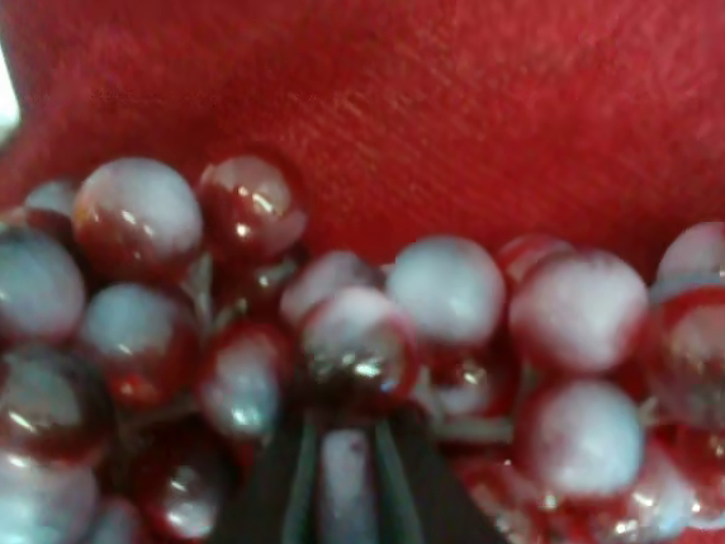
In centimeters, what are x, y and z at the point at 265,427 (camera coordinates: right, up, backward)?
(-1.5, -2.5, -12.4)

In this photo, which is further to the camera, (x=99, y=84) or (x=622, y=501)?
(x=99, y=84)

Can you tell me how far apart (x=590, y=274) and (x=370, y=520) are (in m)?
0.052

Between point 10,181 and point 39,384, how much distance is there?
0.208 ft

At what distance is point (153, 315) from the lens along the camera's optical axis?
0.129m

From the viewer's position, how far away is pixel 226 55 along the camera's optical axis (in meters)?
0.156

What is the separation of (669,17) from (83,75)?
11.4cm

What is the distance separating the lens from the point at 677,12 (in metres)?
0.146

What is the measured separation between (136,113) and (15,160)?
27mm

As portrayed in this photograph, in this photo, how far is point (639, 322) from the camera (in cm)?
12.4

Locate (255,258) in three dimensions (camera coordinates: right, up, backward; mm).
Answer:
(-19, 3, -142)

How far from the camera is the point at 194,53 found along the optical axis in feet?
0.514

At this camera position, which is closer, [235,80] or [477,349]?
[477,349]

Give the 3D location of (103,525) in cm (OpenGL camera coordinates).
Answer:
(-4.3, -4.2, -13.0)

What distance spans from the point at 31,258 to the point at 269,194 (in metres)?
0.040

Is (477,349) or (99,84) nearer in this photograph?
(477,349)

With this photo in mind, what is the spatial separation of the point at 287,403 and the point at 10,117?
8.7 cm

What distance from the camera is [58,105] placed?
0.528ft

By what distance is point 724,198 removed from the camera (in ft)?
0.485

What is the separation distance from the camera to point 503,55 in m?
0.150

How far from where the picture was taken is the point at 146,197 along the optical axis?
0.131 metres
